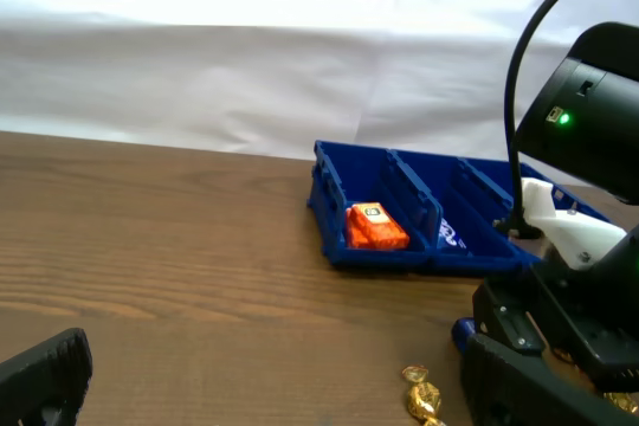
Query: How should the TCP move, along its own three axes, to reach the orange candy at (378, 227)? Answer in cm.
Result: Right: 9.5 cm, down: 11.4 cm and forward: 28.1 cm
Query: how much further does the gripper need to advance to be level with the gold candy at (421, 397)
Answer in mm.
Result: 124 mm
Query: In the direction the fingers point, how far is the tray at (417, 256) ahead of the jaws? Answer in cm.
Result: 26.0 cm
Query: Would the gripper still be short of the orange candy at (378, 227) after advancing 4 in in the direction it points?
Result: Yes
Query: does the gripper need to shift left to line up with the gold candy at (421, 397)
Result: No
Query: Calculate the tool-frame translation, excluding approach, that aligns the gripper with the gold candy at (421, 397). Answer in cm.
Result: Right: 10.4 cm and down: 16.8 cm
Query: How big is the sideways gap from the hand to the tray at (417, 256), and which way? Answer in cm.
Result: Right: 13.2 cm
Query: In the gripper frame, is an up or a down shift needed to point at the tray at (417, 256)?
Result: Down
